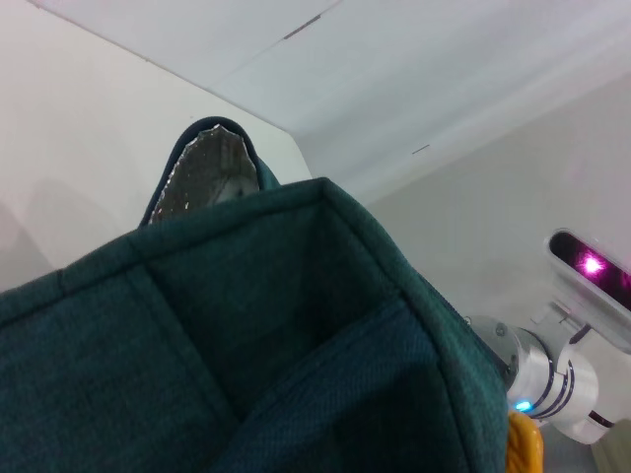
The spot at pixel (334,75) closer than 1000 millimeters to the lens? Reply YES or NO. YES
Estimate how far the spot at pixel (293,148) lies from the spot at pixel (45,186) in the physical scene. 546 millimeters
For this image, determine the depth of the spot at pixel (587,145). 1558 millimeters
